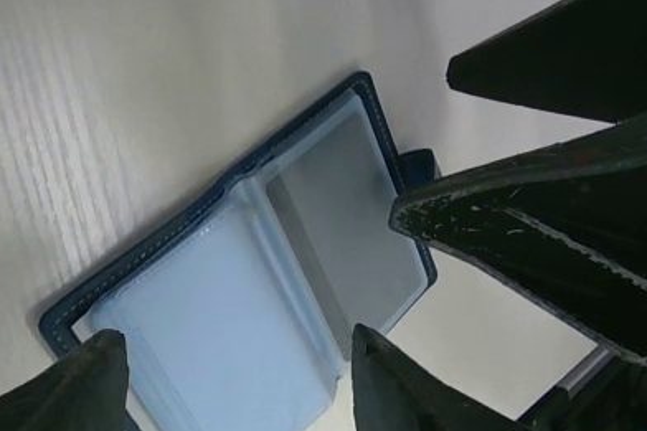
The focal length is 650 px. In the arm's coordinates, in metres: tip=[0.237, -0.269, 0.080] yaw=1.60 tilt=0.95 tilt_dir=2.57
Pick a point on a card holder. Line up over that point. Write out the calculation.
Card holder: at (236, 303)
Spot straight below the gripper: (120, 307)
Error right in the image ≈ 0.044 m
Error up in the image ≈ -0.004 m
Image right, in the arm's axes = (cos(yaw), sin(yaw)) = (cos(1.60), sin(1.60)) = (-0.029, 1.000)
Image up, in the arm's axes = (-sin(yaw), cos(yaw)) = (-1.000, -0.029)
Move = error right * image right + error up * image up = 0.044 * (-0.029, 1.000) + (-0.004) * (-1.000, -0.029) = (0.003, 0.044) m
New position = tip + move = (0.237, -0.269) + (0.003, 0.044) = (0.240, -0.225) m
Distance to move = sqrt(0.003^2 + 0.044^2) = 0.044 m
Lined up before moving (within 0.02 m)? 0.044 >= 0.02, so no
